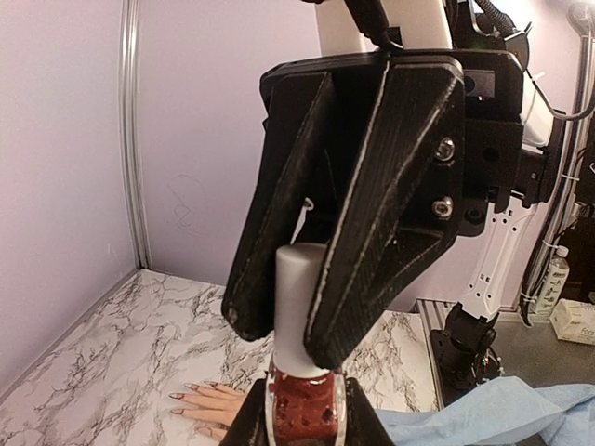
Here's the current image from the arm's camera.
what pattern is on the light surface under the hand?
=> It has a marble-look pattern with dark veins.
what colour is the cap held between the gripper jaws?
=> The cap is white.
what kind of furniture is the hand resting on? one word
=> Table
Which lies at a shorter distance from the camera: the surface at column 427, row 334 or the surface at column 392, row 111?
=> The surface at column 392, row 111.
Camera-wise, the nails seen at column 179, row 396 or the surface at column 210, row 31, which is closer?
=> The nails seen at column 179, row 396.
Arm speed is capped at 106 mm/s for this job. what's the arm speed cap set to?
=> The arm speed cap is 106 mm/s.
